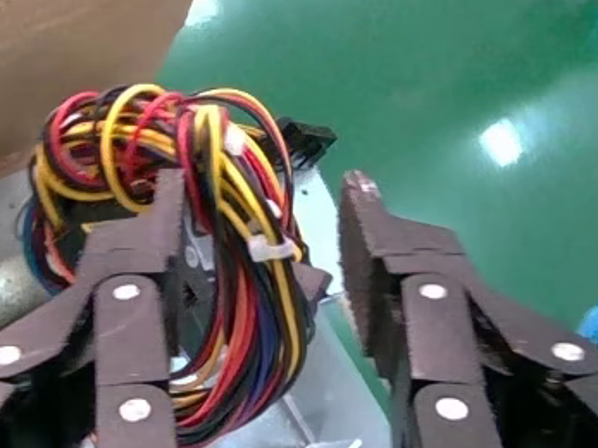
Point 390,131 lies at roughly 186.2 cm from the camera.
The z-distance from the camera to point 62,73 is 34.5 cm.
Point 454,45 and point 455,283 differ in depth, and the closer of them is point 455,283.
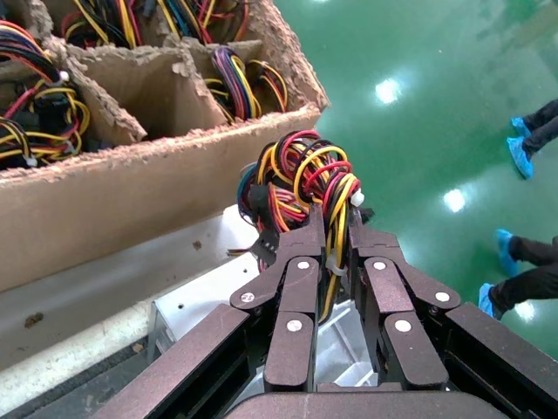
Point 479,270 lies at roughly 186.2 cm from the camera.
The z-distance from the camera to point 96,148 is 30.0 cm.
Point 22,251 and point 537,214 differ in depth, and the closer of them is point 22,251.
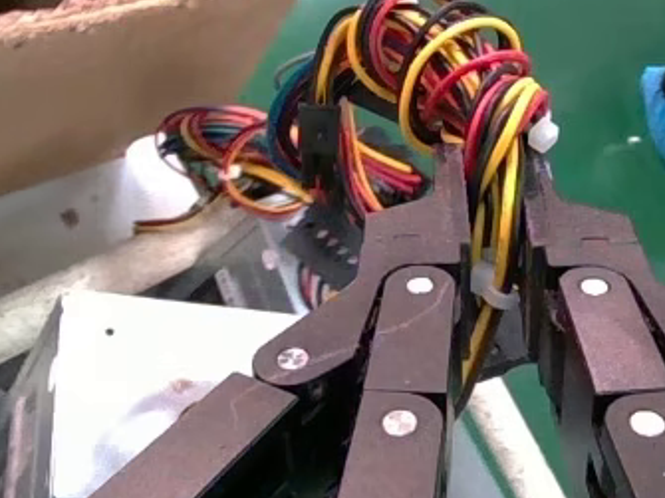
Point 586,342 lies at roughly 10.2 cm from the camera.
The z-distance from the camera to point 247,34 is 45.2 cm.
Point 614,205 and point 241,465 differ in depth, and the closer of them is point 241,465.
